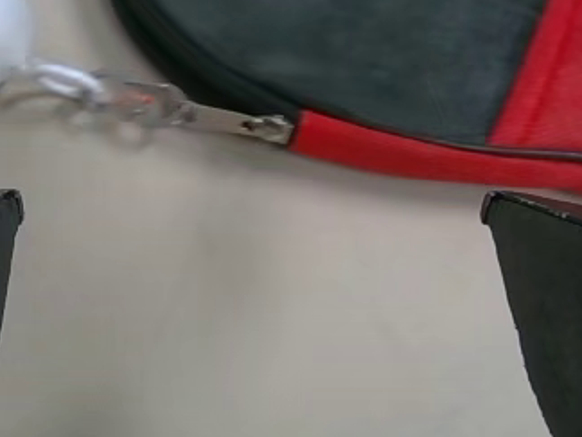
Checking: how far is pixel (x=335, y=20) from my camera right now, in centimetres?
20.3 cm
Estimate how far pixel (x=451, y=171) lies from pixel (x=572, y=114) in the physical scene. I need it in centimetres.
4.0 cm
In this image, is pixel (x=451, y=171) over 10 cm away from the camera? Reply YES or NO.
YES
